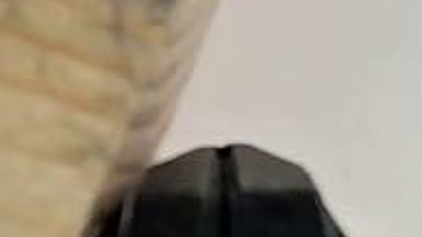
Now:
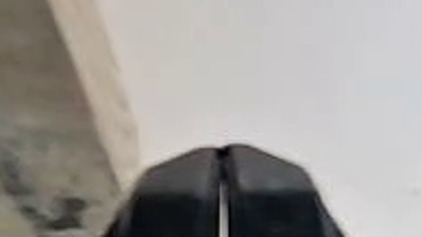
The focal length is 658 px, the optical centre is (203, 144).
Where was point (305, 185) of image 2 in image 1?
on the gripper
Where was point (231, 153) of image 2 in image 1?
on the gripper
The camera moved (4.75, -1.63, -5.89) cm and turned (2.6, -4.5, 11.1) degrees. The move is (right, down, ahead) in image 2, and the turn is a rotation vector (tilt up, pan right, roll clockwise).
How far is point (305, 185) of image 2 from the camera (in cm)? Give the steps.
In image 1: it moves with the camera, so can't triangulate
Depth ≈ 8.1 cm
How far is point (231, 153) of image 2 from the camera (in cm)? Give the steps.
In image 1: it moves with the camera, so can't triangulate
Depth ≈ 9.2 cm
